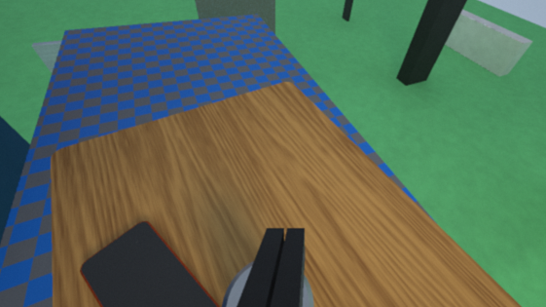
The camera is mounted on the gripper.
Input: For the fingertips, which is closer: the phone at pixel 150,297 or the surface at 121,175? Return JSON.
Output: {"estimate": "phone at pixel 150,297"}
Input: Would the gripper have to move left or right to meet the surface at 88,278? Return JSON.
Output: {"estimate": "left"}
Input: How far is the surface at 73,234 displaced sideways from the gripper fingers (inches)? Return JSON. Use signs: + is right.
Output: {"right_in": -11.3}
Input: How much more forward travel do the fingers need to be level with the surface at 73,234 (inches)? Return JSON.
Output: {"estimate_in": 8.1}
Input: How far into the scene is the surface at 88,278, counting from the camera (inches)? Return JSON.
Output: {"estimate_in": 10.7}
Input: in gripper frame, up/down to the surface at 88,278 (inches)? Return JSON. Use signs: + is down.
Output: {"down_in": 5.4}
